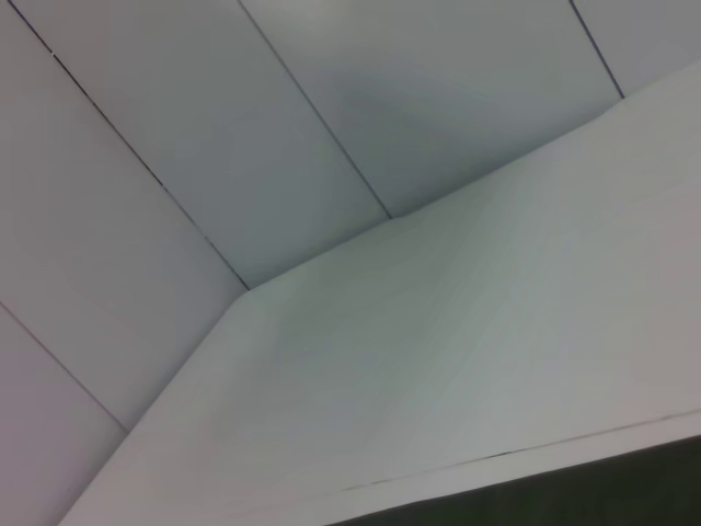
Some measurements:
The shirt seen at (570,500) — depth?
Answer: 39.7cm or so.
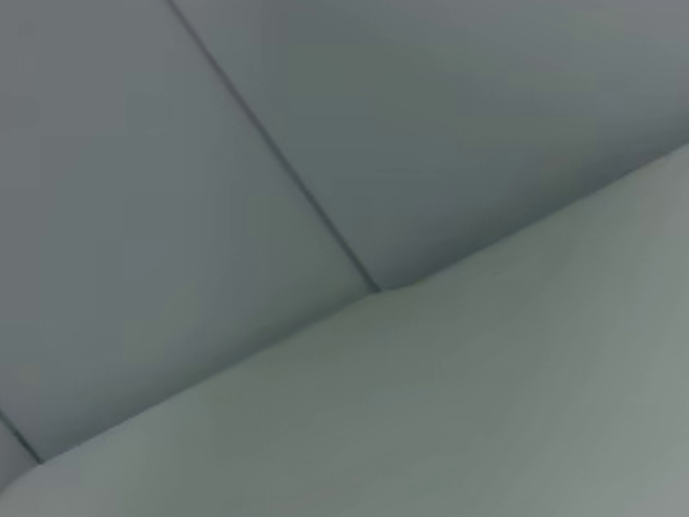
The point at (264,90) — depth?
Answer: 107.1cm or so.
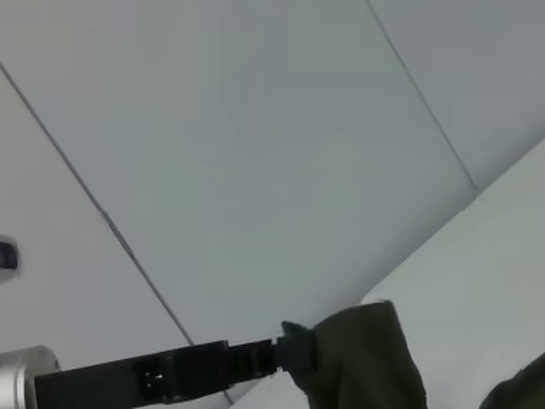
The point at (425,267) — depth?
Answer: 89.3cm or so.
